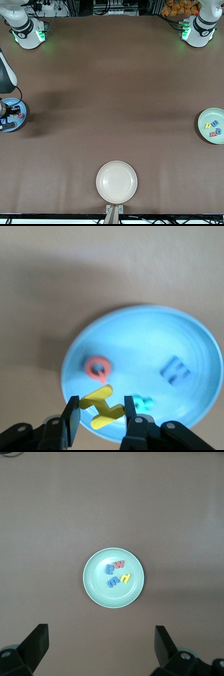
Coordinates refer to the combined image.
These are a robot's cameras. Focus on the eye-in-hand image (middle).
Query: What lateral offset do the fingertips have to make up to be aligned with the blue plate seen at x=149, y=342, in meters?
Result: 0.056 to the right
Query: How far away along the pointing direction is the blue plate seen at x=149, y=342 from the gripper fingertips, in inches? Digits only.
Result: 2.5
